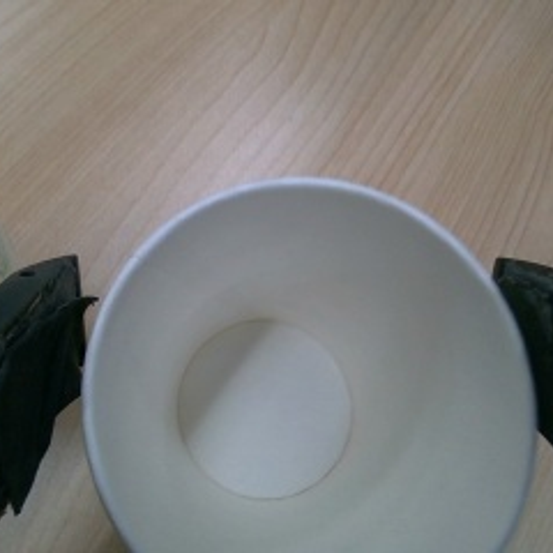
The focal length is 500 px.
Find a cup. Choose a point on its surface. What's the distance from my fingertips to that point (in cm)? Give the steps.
Where the fingertips would meet: pixel (277, 285), depth: about 11.2 cm
Cup: pixel (309, 399), depth: about 12.9 cm
Forward = object depth - fingertip depth = 12.9 - 11.2 = 1.7 cm
Right of the fingertips: about 1.0 cm
Down from the fingertips: about 3.0 cm
Distance = sqrt(forward^2 + right^2 + down^2) = sqrt(1.7^2 + 1.0^2 + 3.0^2) = 3.6 cm
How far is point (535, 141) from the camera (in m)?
0.190
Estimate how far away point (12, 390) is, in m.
0.069
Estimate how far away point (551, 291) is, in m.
0.080
